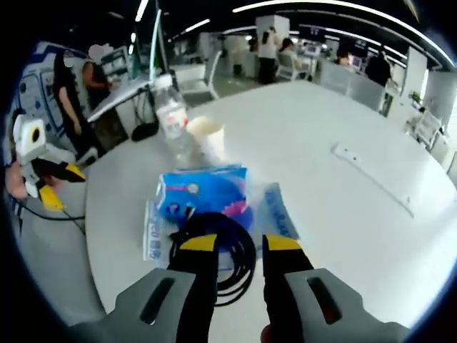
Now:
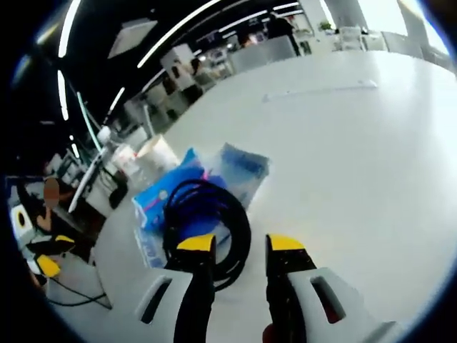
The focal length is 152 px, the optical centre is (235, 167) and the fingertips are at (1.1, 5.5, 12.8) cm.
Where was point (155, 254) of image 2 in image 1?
[158, 236]
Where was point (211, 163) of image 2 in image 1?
[252, 192]
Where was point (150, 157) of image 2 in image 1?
[198, 140]
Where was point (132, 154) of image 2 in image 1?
[182, 120]
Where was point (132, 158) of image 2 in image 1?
[179, 124]
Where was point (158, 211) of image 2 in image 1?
[181, 201]
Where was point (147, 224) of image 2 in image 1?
[163, 205]
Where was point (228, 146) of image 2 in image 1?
[277, 189]
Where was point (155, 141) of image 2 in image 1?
[213, 129]
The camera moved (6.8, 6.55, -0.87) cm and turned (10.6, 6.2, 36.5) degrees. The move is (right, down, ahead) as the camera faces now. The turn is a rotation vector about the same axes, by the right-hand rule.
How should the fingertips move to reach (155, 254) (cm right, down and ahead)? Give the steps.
In image 1: (158, 236)
Lens distortion: large, but it has little effect on this depth
Corrected for the turn = (158, 236) rotated by (-10.6, -6.2, -36.5) degrees = (203, 323)
Disparity in y = 323 - 254 = 69 px
Pixels from centre = 323 - 167 = 156 px
Depth = (focal length * move down - pixels from centre * move ahead) / disparity = (152 * 6.55 - 156 * (-0.87)) / 69 = (995.6 - (-135.72)) / 69 = 1131.32 / 69 = 16.4 cm
Right of the camera: about -11.2 cm
Down from the camera: about 12.1 cm
From the fingertips = (right, down, depth) - fingertips = (-11.2, 12.1, 16.4) - (1.1, 5.5, 12.8) = (-12.3, 6.6, 3.6) cm
Between the fingers? no
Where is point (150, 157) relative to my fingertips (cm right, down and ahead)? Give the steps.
In image 1: (198, 140)
Lens distortion: large, but it has little effect on this depth
Corrected for the turn = (198, 140) rotated by (-10.6, -6.2, -36.5) degrees = (181, 199)
Disparity in y = 199 - 157 = 42 px
Pixels from centre = 199 - 167 = 32 px
Depth = (focal length * move down - pixels from centre * move ahead) / disparity = (152 * 6.55 - 32 * (-0.87)) / 42 = (995.6 - (-27.84)) / 42 = 1023.44 / 42 = 24.4 cm
Right of the camera: about -15.5 cm
Down from the camera: about -1.8 cm
From the fingertips = (right, down, depth) - fingertips = (-15.5, -1.8, 24.4) - (1.1, 5.5, 12.8) = (-16.6, -7.3, 11.6) cm
Between the fingers? no
